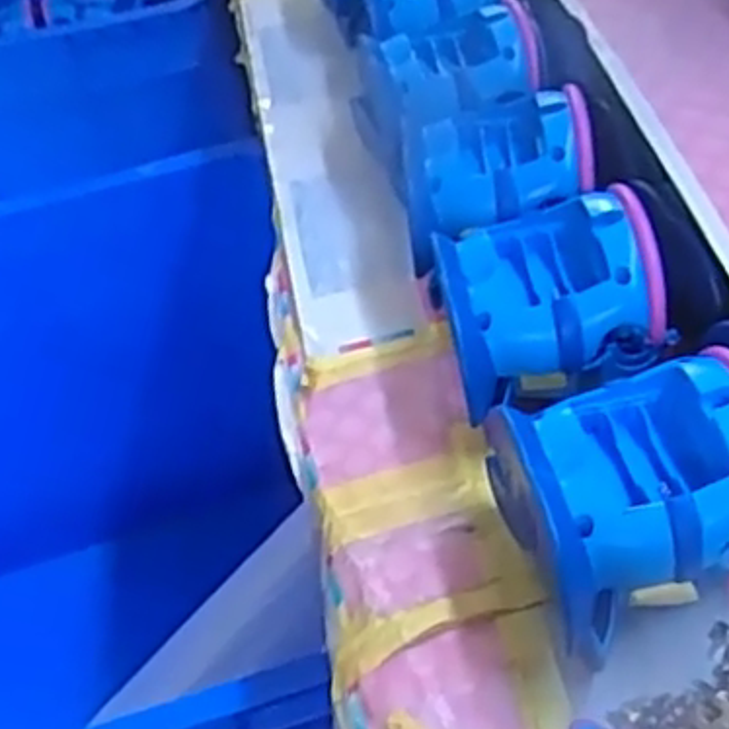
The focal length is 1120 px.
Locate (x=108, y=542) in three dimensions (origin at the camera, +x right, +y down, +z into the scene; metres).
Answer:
(-0.224, 0.162, 1.042)

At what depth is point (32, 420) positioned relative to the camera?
986 mm

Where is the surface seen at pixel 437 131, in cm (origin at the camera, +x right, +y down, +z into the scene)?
(3.5, -10.6, 52.7)

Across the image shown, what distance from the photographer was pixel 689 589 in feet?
1.120

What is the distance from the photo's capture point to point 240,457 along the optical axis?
1.001 m

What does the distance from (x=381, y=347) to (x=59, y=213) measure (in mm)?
440

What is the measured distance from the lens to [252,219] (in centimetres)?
86.9

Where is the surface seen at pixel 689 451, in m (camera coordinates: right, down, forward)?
(0.111, 0.030, 0.371)

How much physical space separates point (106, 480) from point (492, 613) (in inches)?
26.99

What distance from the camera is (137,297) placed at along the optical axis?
0.919 meters

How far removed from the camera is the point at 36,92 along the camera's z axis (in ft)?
3.161

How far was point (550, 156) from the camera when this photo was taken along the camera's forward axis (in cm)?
49.4

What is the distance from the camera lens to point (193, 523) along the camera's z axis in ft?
3.392

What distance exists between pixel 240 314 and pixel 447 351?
1.450 feet

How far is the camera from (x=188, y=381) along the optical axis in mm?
969

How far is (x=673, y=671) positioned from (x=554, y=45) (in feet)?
1.087
